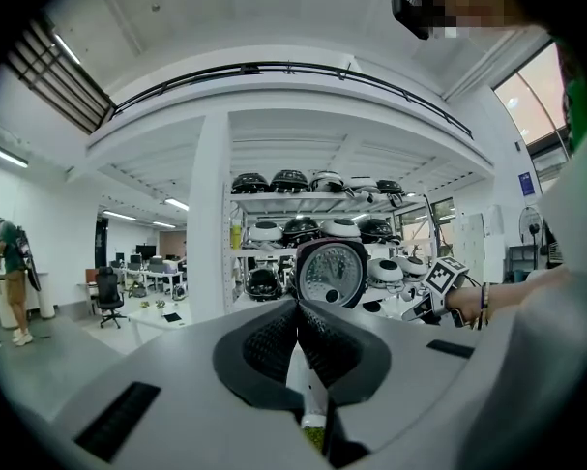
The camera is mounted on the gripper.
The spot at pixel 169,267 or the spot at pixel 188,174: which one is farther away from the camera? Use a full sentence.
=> Comparing how far the spot at pixel 169,267 and the spot at pixel 188,174 are from the camera, the farther is the spot at pixel 169,267.
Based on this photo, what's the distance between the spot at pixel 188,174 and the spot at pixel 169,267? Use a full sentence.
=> The distance of the spot at pixel 188,174 from the spot at pixel 169,267 is about 305 centimeters.
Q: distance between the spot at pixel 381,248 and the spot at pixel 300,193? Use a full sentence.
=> The vector from the spot at pixel 381,248 to the spot at pixel 300,193 has a length of 81 centimeters.
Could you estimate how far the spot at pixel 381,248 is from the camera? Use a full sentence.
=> The scene depth at the spot at pixel 381,248 is 112 centimeters.
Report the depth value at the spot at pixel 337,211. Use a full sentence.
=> The camera is separated from the spot at pixel 337,211 by 174 centimeters.
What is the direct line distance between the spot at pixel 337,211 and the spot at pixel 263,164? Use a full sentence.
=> The segment joining the spot at pixel 337,211 and the spot at pixel 263,164 has a length of 157 centimeters.
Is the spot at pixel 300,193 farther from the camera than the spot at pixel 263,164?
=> No
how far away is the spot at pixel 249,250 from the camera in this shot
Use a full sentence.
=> The scene depth at the spot at pixel 249,250 is 102 centimeters.
